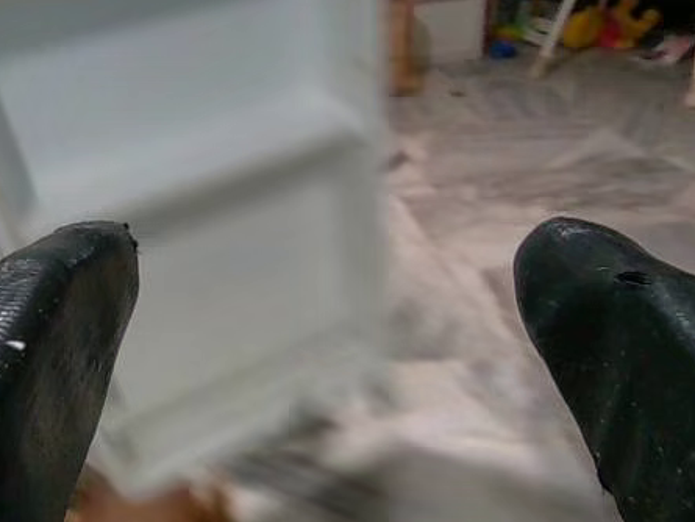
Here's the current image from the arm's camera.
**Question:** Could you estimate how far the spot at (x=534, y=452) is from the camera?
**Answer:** 1.025 m

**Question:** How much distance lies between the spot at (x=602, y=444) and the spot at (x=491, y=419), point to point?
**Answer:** 1.031 m

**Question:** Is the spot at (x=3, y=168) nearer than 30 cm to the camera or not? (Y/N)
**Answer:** N

